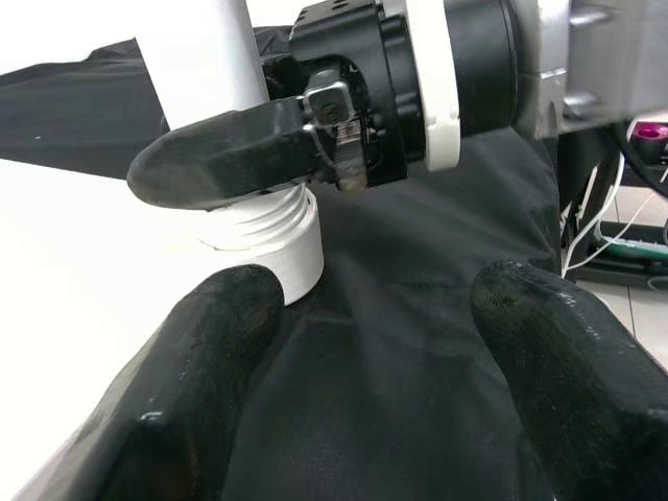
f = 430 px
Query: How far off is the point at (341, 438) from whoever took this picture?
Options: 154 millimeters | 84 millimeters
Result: 154 millimeters
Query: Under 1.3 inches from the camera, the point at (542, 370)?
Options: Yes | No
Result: No
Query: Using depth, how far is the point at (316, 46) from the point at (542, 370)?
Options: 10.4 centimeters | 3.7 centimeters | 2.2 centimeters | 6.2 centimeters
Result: 10.4 centimeters
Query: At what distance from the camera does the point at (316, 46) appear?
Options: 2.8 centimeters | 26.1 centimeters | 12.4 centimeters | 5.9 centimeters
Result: 12.4 centimeters
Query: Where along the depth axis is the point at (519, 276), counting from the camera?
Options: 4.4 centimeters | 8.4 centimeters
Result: 8.4 centimeters
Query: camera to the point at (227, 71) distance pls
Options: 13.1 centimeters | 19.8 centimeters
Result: 13.1 centimeters
